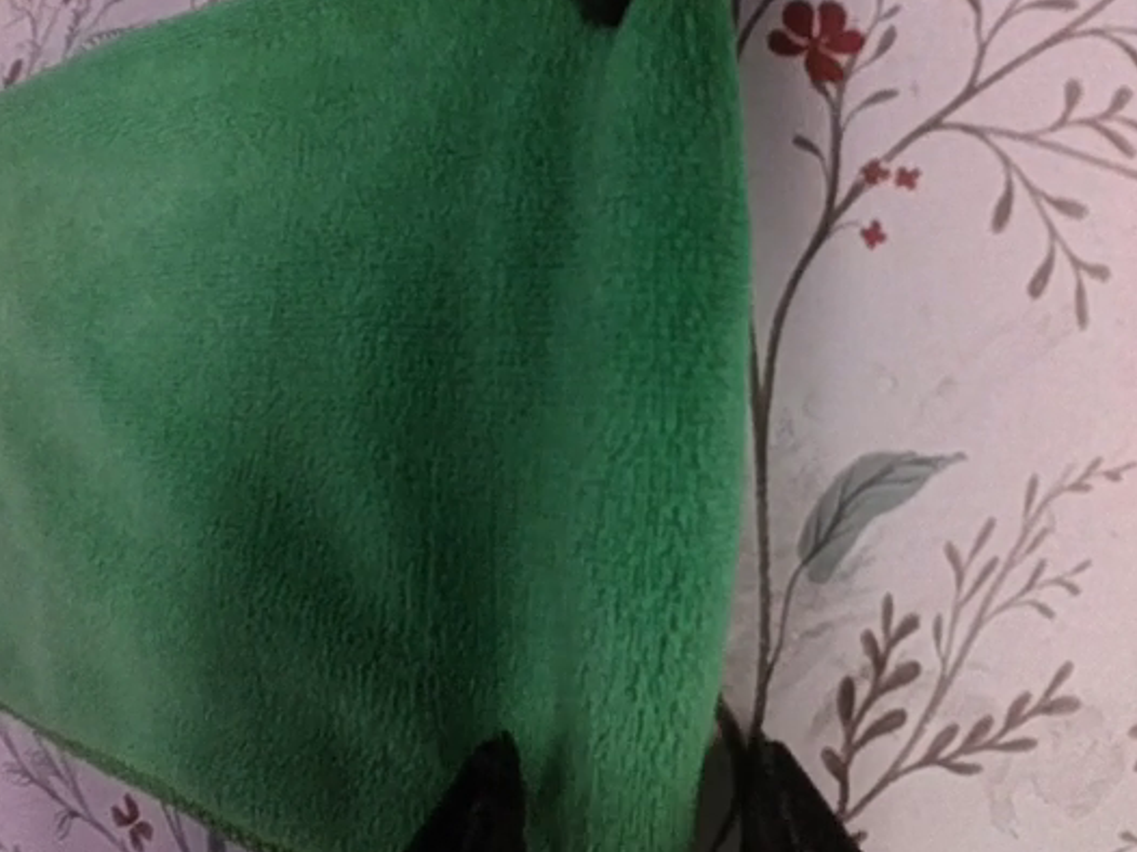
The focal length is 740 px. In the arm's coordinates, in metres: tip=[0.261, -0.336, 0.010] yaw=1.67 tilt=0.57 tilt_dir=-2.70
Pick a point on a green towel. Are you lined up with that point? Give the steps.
Green towel: pixel (349, 284)
Where the gripper would land: (632, 771)
Gap right in the picture ≈ -0.047 m
Gap up in the picture ≈ 0.072 m
Picture right, in the arm's axes = (cos(yaw), sin(yaw)) = (cos(1.67), sin(1.67)) = (-0.099, 0.995)
Picture up, in the arm's axes = (-sin(yaw), cos(yaw)) = (-0.995, -0.099)
Move = gap right · picture right + gap up · picture up = -0.047 · (-0.099, 0.995) + 0.072 · (-0.995, -0.099) = (-0.067, -0.054) m
Goal = tip + move = (0.261, -0.336) + (-0.067, -0.054) = (0.194, -0.390) m
Distance to move = √((-0.067)² + (-0.054)²) = 0.086 m
Lined up (within 0.02 m)? 0.086 ≥ 0.02, so no
